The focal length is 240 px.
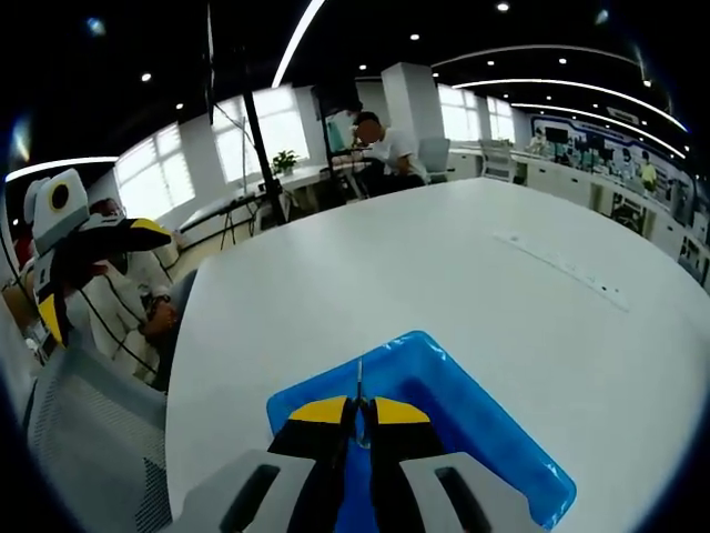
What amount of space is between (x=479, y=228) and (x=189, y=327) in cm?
56.3

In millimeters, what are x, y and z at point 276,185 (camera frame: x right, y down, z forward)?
(-290, -343, 749)

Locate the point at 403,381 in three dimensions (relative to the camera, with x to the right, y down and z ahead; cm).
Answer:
(3.6, 8.0, 17.6)

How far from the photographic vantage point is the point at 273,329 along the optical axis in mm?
271

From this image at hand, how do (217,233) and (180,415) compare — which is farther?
(217,233)

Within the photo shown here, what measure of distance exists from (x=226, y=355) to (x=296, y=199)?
252.8cm

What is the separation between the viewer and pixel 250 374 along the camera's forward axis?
213mm

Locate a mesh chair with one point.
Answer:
(89, 443)

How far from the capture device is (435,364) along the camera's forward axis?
14.9 centimetres

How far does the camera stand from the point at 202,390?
0.197 meters

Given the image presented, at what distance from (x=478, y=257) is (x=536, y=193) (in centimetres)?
61.8

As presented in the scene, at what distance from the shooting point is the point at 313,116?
3.367 m

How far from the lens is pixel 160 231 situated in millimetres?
147

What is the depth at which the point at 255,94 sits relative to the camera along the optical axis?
9.097 ft

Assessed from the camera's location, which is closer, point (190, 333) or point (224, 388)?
point (224, 388)

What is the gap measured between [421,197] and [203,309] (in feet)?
2.088

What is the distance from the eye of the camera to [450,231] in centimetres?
42.5

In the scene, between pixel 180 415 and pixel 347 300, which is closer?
pixel 180 415
